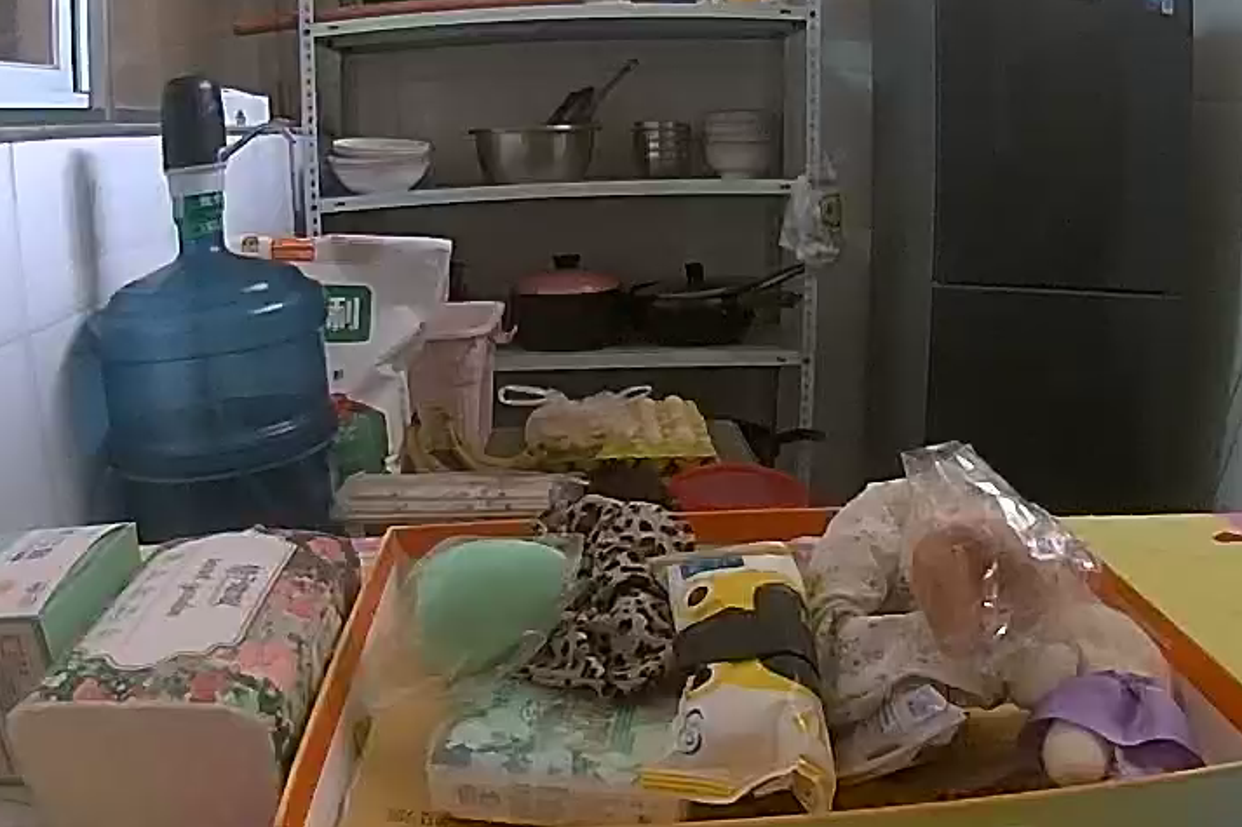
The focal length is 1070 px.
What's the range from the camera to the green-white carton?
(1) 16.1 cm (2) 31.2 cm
2
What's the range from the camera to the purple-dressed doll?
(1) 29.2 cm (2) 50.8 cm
1
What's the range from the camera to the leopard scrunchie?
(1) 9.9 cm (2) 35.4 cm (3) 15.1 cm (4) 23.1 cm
2
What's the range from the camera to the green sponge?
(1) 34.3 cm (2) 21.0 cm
1
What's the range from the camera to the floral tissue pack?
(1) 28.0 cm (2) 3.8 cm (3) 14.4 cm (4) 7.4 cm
1
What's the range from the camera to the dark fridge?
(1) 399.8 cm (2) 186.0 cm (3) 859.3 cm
2
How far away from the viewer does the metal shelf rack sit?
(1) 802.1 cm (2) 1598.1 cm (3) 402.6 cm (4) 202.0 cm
4
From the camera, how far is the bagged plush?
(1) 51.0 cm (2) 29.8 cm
2
